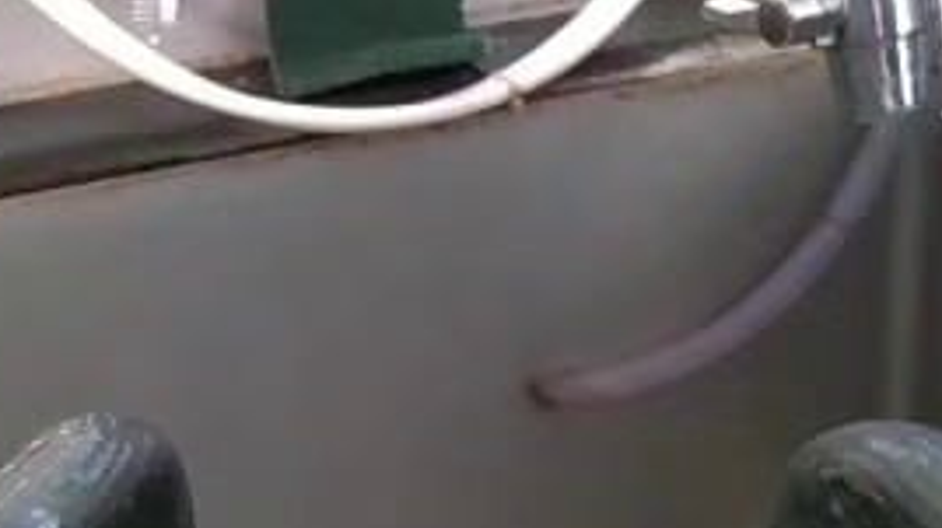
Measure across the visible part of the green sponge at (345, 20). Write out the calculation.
Real size ≈ 6.2 cm
Endpoints: (267, 20), (467, 20)
Apparent size = 467 - 267 = 200 px
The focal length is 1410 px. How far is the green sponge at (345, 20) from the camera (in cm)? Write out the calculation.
Depth = focal length * real size / apparent size = 1410 * 6.2 / 200 = 43.7 cm
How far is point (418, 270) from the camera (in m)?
0.429
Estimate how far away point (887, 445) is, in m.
0.091
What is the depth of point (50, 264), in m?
0.396
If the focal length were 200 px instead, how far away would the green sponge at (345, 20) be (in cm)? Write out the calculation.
Depth = focal length * real size / apparent size = 200 * 6.2 / 200 = 6.2 cm
